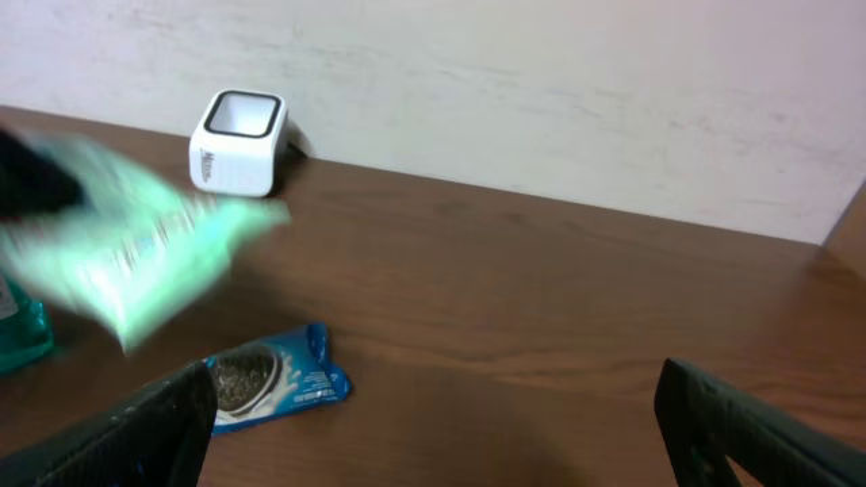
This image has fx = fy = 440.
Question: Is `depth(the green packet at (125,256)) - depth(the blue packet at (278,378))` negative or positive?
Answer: Negative.

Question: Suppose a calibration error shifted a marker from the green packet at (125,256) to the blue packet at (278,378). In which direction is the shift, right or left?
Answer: Right.

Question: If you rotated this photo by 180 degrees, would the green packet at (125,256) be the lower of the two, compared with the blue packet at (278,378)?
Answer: Yes.

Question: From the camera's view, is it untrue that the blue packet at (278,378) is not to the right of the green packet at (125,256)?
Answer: Yes.

